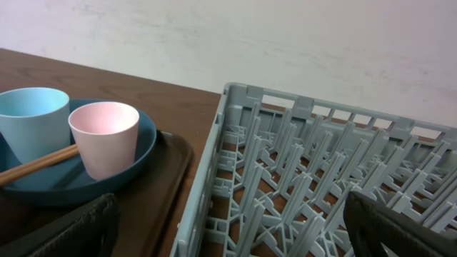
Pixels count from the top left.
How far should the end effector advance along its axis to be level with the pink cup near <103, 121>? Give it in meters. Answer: 0.206 m
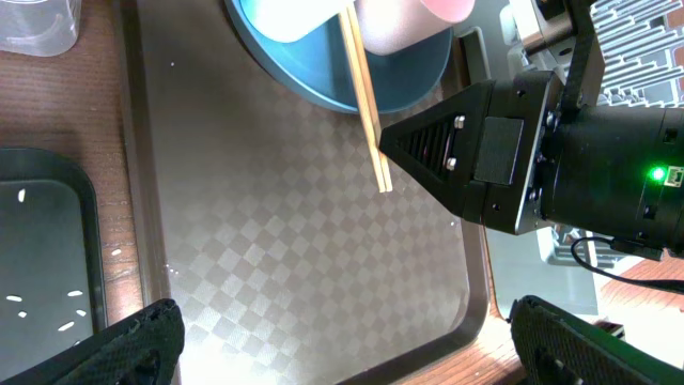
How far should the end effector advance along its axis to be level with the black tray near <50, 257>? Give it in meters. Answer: 0.080 m
